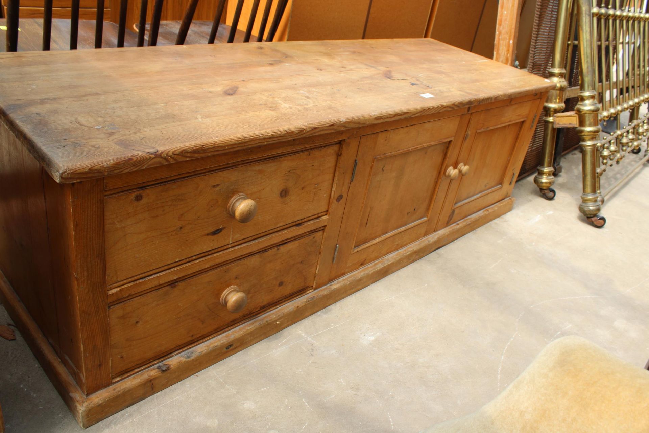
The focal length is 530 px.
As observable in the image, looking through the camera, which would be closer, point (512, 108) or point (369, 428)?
point (369, 428)

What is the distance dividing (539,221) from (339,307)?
4.14 ft

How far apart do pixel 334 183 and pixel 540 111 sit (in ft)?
4.03

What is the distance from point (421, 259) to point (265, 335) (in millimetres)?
784

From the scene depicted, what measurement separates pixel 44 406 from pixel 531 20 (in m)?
2.59

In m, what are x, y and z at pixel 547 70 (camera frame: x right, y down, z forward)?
(1.07, -0.70, 2.54)

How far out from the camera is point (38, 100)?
3.56 ft

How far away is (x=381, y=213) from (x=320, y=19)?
0.86 meters

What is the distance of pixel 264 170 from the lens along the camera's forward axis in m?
1.26

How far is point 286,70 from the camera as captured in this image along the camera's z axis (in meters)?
1.57

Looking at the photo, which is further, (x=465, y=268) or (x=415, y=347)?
(x=465, y=268)

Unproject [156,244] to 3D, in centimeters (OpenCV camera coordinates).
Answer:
(-36, 6, 113)

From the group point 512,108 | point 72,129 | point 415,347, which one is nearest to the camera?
point 72,129

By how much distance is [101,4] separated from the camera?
1.50 m

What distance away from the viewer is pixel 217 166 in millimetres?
1143

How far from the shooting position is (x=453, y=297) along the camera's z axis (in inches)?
74.9

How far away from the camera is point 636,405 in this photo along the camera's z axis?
724 mm

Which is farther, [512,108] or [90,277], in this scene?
[512,108]

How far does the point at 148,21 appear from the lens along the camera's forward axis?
2.52 meters

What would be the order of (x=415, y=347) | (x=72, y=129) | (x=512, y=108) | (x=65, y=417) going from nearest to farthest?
1. (x=72, y=129)
2. (x=65, y=417)
3. (x=415, y=347)
4. (x=512, y=108)

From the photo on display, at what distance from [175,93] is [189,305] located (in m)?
0.51

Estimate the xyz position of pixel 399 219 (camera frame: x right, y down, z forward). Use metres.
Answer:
(0.26, 0.01, 1.86)

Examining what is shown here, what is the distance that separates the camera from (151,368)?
1.30 m
